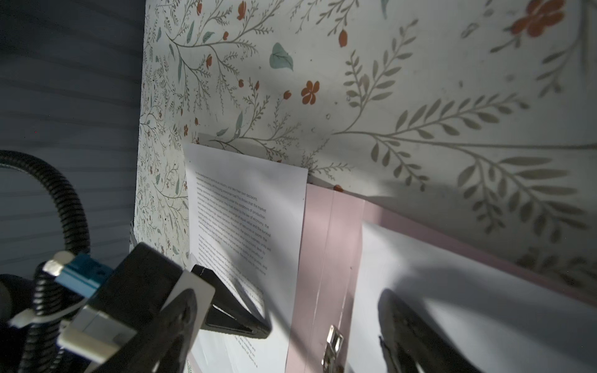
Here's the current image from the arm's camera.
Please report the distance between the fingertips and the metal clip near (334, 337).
Around 7.8 cm
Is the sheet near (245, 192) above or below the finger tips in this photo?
Above
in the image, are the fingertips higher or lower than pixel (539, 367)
Higher
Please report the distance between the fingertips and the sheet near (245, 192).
Around 13.3 cm
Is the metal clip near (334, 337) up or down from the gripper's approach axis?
Down
